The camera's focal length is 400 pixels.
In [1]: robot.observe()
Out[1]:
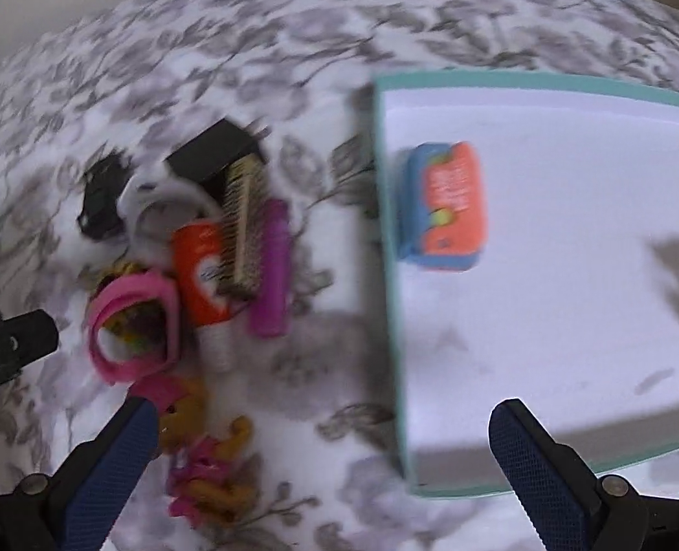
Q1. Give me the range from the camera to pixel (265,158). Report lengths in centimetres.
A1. 24.0 cm

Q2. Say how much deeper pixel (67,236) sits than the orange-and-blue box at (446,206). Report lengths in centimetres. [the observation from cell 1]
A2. 6.0 cm

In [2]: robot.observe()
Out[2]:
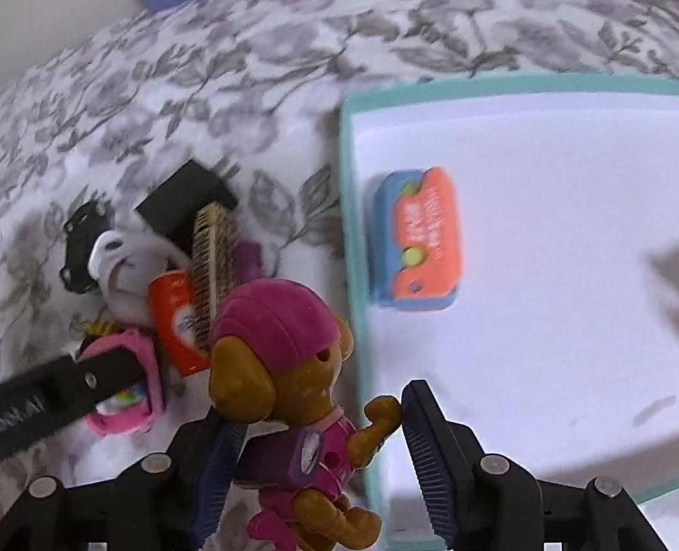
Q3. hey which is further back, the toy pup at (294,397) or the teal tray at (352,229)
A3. The teal tray

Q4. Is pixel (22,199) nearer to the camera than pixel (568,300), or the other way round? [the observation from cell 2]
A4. Pixel (568,300)

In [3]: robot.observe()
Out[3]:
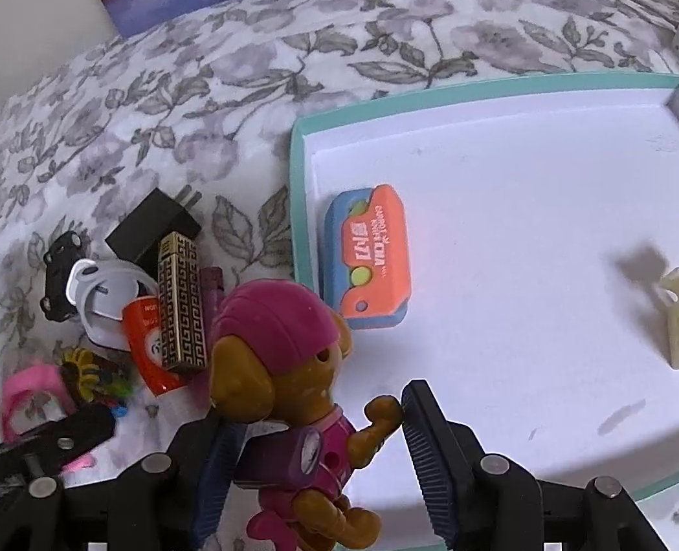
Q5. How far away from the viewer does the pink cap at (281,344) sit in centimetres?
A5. 9.2 cm

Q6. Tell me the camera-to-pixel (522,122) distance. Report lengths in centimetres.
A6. 21.9 cm

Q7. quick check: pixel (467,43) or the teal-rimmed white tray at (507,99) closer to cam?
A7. The teal-rimmed white tray at (507,99)

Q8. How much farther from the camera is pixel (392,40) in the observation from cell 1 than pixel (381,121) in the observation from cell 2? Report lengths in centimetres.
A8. 5.3 cm

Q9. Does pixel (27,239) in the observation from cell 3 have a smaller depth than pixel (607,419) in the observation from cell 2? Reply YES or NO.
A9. NO

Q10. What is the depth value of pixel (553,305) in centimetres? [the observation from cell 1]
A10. 18.1 cm

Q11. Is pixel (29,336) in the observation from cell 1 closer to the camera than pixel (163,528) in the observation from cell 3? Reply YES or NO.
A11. NO

